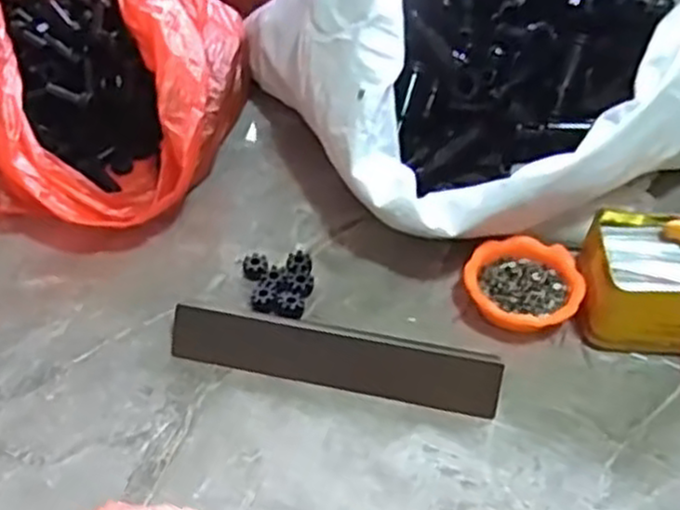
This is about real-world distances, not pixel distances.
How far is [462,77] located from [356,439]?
309 millimetres

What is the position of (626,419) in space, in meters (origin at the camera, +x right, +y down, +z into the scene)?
(0.179, 0.106, 0.492)

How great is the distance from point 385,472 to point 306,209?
23.9 centimetres

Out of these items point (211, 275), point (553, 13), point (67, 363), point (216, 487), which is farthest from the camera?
point (553, 13)

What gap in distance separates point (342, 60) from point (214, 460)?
11.53 inches

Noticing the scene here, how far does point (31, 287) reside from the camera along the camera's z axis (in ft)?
1.784

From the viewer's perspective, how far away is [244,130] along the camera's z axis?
708mm

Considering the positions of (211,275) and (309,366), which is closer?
(309,366)

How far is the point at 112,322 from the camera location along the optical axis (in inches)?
20.53

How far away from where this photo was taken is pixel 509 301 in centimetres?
54.7

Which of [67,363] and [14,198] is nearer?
[67,363]

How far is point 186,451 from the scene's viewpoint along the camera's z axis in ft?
1.484

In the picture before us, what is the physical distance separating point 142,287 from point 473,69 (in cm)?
30.6

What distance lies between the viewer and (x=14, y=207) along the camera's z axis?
56.9cm

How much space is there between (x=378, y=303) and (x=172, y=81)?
0.234m

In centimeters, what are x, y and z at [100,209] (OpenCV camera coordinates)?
(-18.5, -3.4, 56.0)

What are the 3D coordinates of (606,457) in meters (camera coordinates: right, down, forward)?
(0.161, 0.125, 0.470)

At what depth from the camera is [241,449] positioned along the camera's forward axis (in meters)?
0.456

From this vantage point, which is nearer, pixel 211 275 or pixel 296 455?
pixel 296 455

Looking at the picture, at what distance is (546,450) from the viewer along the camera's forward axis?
46.9 cm

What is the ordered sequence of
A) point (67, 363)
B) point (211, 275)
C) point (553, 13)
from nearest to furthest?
1. point (67, 363)
2. point (211, 275)
3. point (553, 13)

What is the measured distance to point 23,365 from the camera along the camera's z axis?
0.491 m

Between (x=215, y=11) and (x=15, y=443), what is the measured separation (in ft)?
1.419
